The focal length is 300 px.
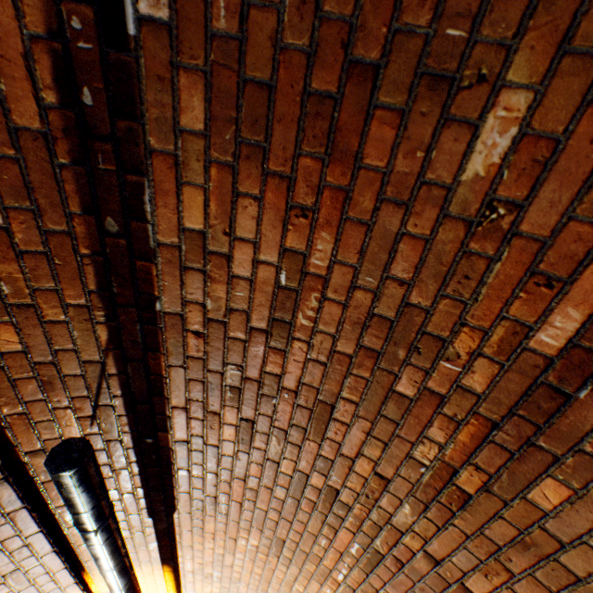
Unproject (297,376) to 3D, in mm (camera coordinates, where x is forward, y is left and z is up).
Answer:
(1366, -6, -369)

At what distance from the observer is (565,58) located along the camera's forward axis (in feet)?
2.12

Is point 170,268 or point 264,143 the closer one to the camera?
point 264,143

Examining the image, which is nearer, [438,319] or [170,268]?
[438,319]

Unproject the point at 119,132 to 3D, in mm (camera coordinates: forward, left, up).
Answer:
(903, 540, 498)

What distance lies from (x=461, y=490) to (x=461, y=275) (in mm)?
958

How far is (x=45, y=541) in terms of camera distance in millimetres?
1870

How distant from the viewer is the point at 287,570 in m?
2.44

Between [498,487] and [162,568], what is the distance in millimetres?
3254

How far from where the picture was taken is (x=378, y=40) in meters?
0.74

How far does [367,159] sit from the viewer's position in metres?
0.87

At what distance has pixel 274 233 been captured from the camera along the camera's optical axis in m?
1.04

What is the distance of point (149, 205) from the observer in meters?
1.02

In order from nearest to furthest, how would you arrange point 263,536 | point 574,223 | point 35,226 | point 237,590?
point 574,223 → point 35,226 → point 263,536 → point 237,590

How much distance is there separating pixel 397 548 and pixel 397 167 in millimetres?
1925

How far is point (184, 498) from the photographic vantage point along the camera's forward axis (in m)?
2.13

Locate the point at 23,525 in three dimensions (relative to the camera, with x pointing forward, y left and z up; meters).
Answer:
(1.70, 1.57, -1.32)

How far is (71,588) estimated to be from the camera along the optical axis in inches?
91.0

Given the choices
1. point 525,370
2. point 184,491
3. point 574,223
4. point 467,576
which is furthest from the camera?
point 184,491

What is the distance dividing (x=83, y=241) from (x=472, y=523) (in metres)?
1.93

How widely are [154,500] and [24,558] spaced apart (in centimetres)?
75

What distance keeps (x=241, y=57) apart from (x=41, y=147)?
2.18 feet

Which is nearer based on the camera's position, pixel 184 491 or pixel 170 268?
pixel 170 268
